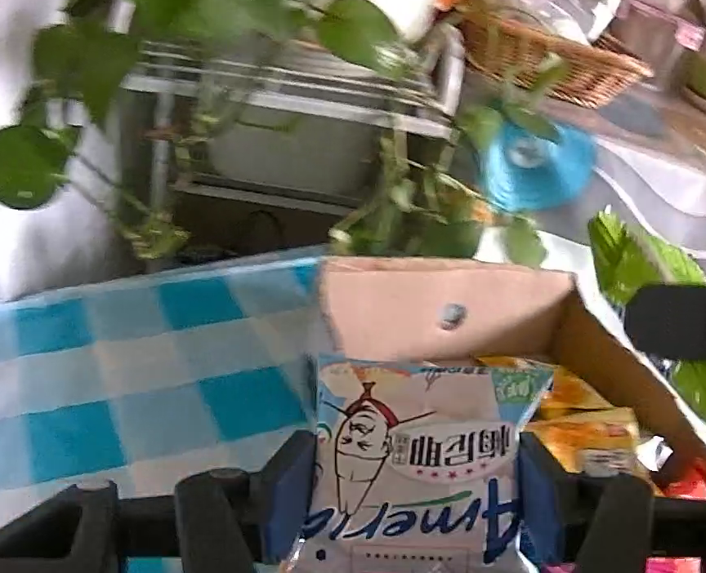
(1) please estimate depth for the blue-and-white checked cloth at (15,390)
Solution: about 33 centimeters
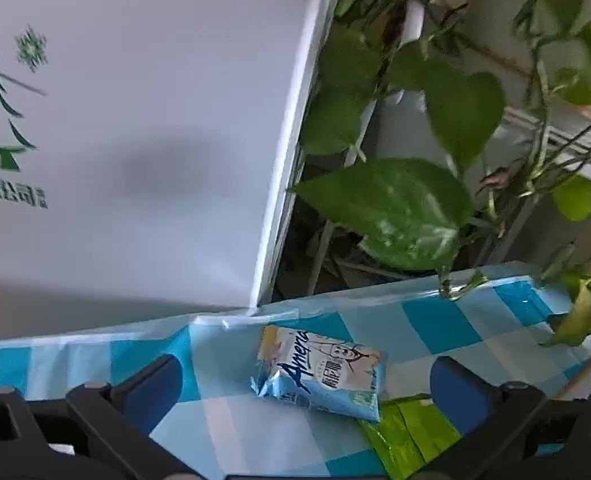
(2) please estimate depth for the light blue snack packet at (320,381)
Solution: about 23 centimeters
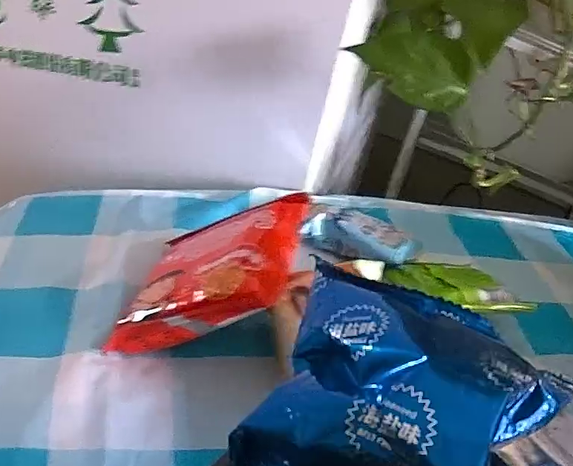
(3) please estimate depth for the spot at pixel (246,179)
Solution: about 44 centimeters
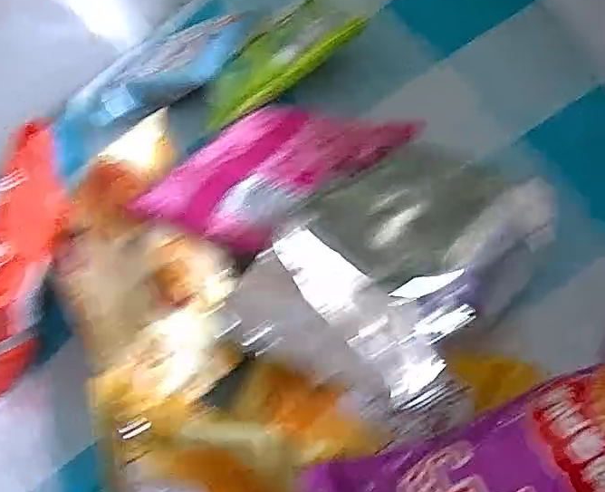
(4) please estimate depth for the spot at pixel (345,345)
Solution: about 18 centimeters
